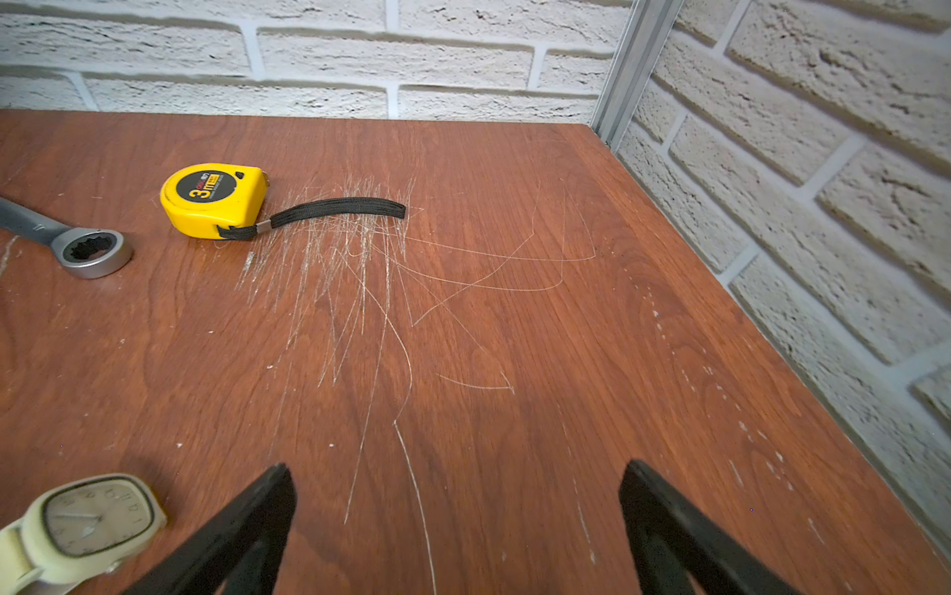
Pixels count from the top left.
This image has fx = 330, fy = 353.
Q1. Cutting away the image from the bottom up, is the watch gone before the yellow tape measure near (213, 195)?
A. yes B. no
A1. A.

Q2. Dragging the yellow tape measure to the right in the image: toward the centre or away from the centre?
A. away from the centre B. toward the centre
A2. B.

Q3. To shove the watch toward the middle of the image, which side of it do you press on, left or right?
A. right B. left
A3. B.

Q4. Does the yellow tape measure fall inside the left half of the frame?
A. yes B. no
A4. A.

